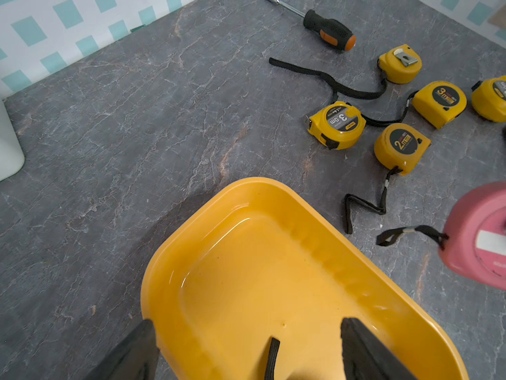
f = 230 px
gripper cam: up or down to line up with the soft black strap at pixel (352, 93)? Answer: Up, in its own frame.
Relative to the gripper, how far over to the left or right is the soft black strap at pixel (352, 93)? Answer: Should be 16.1 centimeters to the right.
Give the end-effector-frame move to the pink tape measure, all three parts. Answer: Shift 13.0 centimeters to the right, 0.7 centimeters up and 4.0 centimeters forward.
